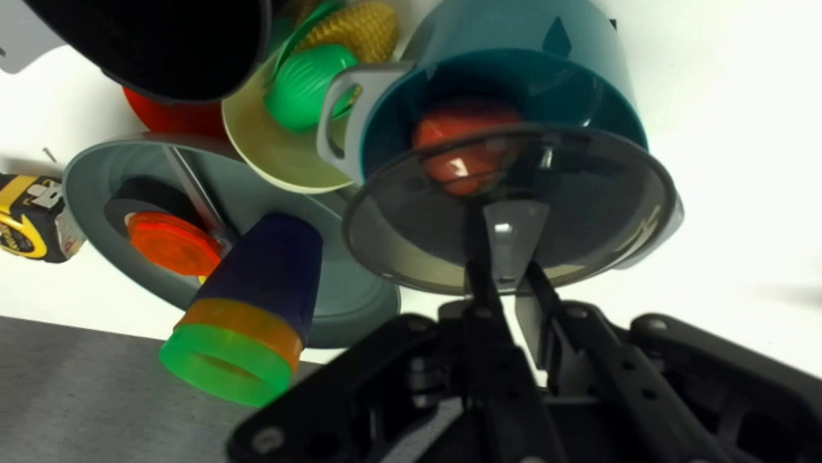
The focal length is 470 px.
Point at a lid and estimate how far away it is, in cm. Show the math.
Position in the image: (415, 227)
Edge pixels: (344, 222), (675, 192)
Size in the image = sqrt((675 - 344)^2 + (222 - 192)^2) = 332 px
Physical size: about 10.9 cm
Distance from the camera = focal length * physical size / size in the image = 470 * 10.9 / 332 = 15.4 cm
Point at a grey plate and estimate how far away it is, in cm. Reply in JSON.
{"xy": [358, 299], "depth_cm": 39.0}
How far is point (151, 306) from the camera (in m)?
0.52
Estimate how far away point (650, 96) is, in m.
0.24
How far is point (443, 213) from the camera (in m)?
0.16
